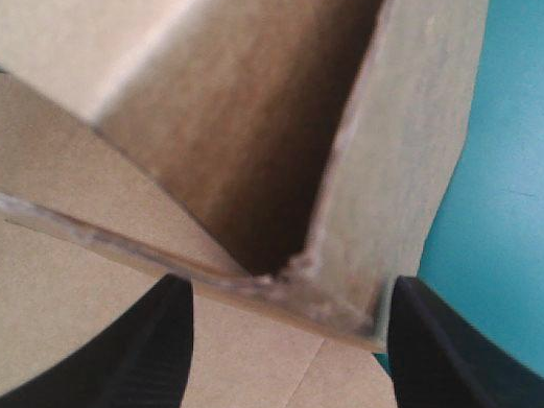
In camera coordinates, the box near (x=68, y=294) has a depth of 12.5 inches.
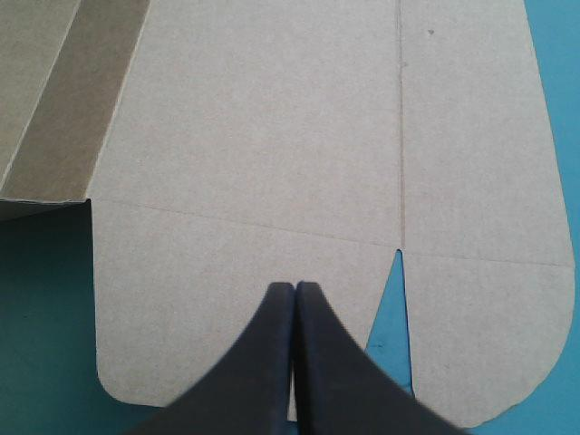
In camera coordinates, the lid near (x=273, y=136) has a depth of 12.2 inches.
